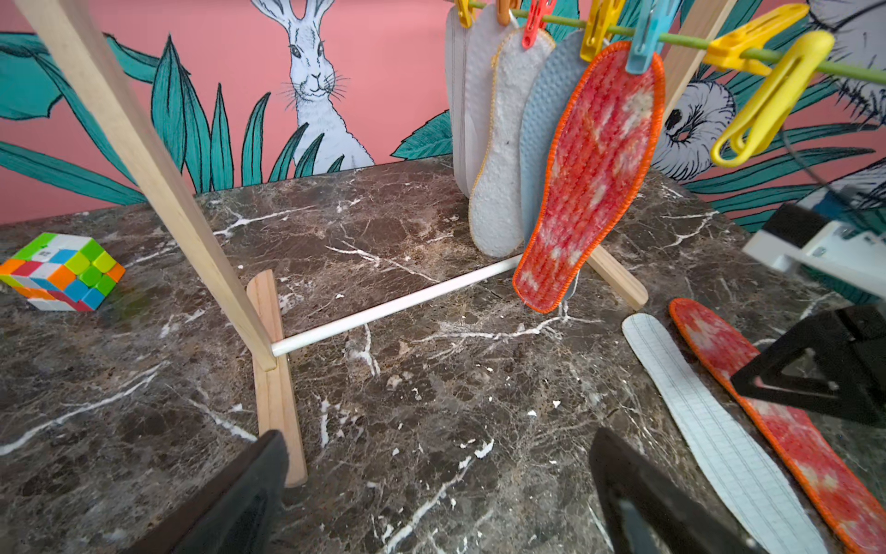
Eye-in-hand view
* **the mottled red insole seen at (610, 123) estimated length:** 0.221 m
* **the mottled red insole seen at (610, 123) width across:** 0.072 m
